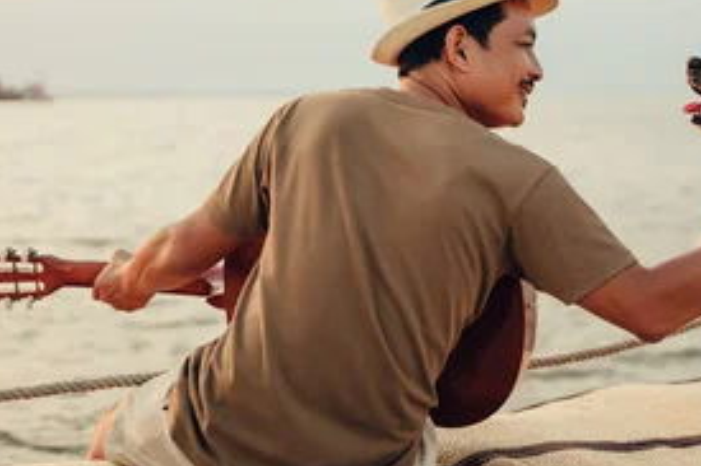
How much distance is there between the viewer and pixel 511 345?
325 centimetres

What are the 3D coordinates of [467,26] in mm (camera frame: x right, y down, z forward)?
(298, -526, 3011)

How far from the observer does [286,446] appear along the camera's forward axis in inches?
122

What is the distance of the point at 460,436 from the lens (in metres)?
4.13

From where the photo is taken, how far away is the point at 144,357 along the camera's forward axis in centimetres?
1411

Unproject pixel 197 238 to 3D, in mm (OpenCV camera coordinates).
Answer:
(-407, 11, 3283)

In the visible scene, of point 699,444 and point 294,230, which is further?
point 699,444

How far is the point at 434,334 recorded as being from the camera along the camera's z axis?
2952 mm

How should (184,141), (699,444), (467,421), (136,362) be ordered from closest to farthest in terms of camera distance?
(467,421) < (699,444) < (136,362) < (184,141)

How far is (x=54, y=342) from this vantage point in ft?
49.3

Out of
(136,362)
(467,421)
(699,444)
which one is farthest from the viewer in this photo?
(136,362)

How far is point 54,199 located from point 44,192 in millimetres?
2764

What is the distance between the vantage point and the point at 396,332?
9.60 feet

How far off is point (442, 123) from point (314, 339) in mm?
607

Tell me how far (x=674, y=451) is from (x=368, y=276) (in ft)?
5.58

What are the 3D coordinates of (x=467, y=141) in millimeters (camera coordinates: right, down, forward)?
(276, -215, 2797)

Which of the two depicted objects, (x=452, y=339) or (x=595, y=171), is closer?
(x=452, y=339)

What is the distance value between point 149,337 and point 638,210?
17.0 m

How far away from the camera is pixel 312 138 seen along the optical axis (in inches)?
114

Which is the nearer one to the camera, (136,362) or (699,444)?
(699,444)

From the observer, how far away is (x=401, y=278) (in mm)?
2867

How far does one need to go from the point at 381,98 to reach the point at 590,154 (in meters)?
51.5

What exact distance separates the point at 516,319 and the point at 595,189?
32101 mm
